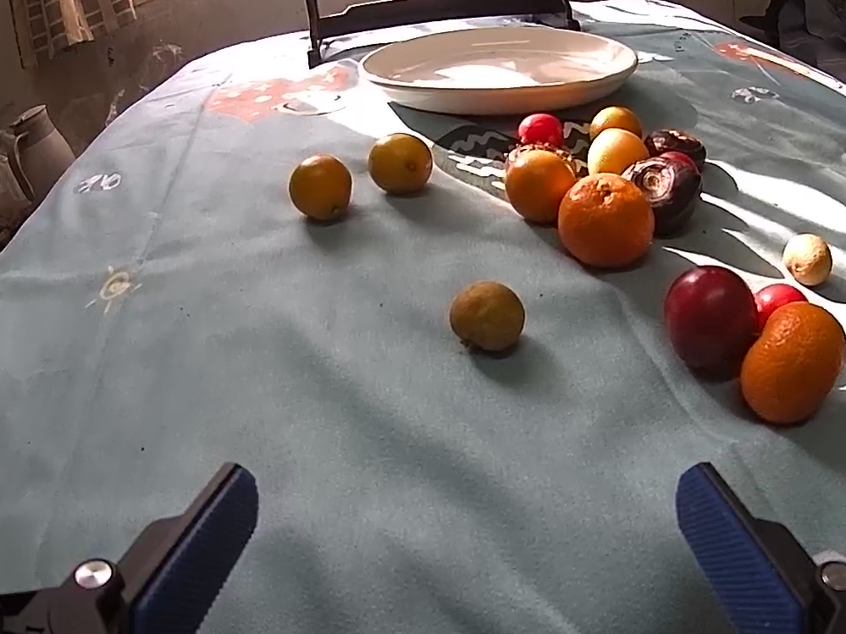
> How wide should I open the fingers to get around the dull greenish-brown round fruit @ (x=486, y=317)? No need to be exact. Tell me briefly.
Probably around 3 centimetres.
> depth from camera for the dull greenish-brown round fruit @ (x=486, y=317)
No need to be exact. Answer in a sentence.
The depth is 20 centimetres.
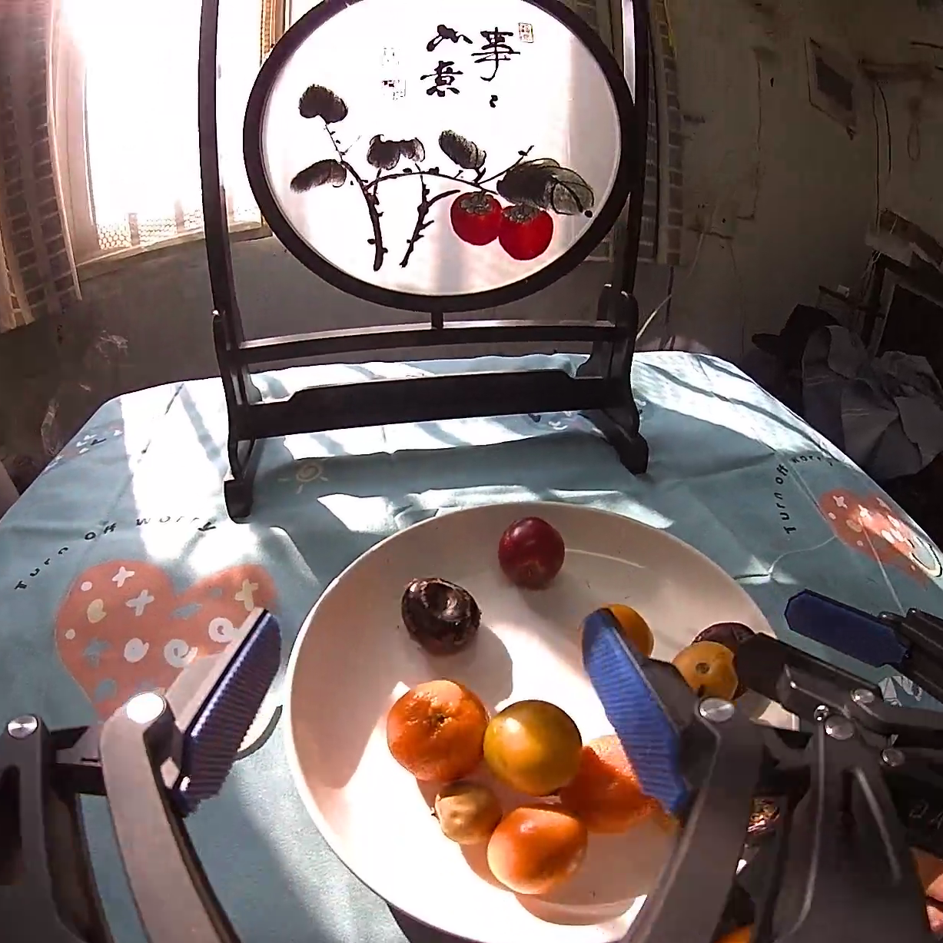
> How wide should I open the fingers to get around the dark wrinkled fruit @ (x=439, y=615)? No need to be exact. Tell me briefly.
Probably around 4 centimetres.
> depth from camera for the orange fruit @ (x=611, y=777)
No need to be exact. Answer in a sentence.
The depth is 15 centimetres.
